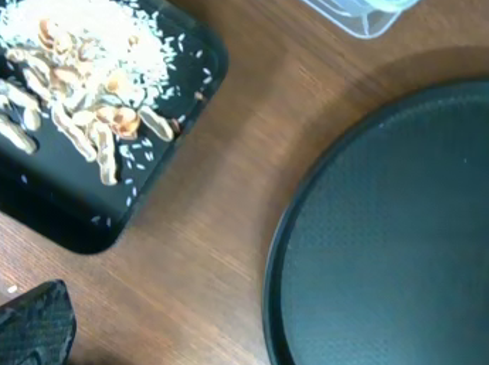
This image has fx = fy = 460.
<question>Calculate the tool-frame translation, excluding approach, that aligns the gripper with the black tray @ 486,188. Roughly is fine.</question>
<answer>6 in to the right and 5 in down</answer>
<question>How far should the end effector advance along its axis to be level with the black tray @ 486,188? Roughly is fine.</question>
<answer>10 in</answer>
